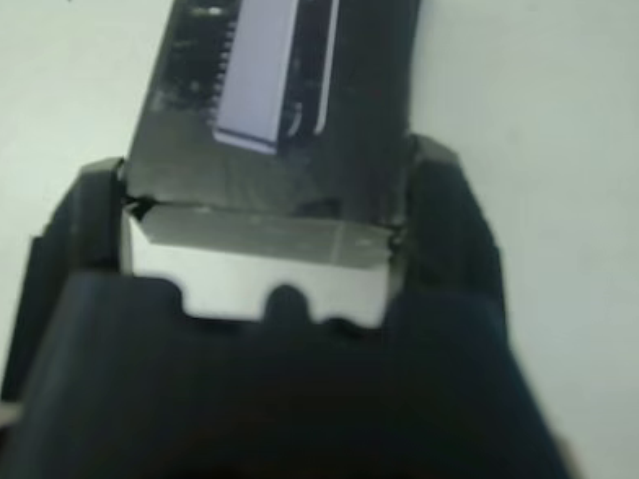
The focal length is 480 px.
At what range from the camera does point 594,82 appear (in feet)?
0.798

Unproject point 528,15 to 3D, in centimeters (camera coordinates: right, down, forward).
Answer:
(10.5, -11.3, 25.0)

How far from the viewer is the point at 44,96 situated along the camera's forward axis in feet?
0.689

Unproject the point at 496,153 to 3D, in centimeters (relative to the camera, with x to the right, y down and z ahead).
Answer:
(7.8, -3.9, 22.7)

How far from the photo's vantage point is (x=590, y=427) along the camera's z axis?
200 millimetres

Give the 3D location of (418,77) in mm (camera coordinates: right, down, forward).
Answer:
(47, -78, 234)

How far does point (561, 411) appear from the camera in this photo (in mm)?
201

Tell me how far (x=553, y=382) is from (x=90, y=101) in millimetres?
229

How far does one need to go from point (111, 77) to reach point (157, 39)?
0.030 meters

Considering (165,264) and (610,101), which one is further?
(610,101)

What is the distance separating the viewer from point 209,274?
19.6 cm

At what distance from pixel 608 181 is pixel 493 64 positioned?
7.3 centimetres

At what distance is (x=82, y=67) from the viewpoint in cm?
21.7

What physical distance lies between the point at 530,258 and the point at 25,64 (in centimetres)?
24.9

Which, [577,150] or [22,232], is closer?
[22,232]

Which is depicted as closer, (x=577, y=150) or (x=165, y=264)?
(x=165, y=264)

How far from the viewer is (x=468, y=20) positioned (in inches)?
9.69

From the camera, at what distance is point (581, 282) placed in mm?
215

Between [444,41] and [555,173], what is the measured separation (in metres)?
0.081

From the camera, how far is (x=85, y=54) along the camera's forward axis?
218 mm

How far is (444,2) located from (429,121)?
7.1cm
